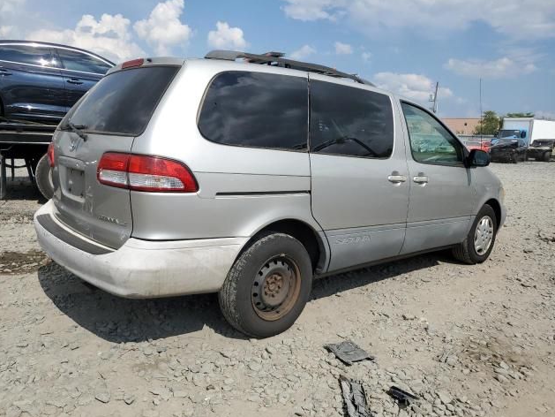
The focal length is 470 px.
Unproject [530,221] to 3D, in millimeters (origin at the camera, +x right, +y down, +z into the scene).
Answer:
(4301, 217, 7878)

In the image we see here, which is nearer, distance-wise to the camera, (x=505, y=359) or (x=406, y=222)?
(x=505, y=359)

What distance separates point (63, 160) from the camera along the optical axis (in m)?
3.38

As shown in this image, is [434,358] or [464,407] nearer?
[464,407]

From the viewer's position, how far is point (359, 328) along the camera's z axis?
364 centimetres

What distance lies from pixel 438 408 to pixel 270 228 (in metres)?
1.52

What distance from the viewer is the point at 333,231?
11.7ft

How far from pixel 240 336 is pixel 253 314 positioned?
27cm

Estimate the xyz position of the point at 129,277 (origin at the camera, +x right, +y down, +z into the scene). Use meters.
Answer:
(-0.85, 0.40, 2.67)

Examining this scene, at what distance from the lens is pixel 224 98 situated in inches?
119

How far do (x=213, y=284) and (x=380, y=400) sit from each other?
1208 mm

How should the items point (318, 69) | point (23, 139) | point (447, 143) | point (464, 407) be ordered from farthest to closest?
point (23, 139) > point (447, 143) > point (318, 69) > point (464, 407)

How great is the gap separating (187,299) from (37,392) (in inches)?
55.9

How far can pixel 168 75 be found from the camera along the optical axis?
2.98m

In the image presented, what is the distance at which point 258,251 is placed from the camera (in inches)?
121

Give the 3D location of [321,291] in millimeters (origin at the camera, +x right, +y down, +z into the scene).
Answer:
(408, 771, 4297)

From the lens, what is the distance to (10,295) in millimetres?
3759

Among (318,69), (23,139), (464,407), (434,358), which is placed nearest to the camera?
(464,407)

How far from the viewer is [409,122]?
4.33 metres

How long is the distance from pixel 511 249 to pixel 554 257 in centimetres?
52

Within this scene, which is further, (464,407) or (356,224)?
(356,224)

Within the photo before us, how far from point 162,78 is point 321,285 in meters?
2.43

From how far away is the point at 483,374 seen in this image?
9.98 ft
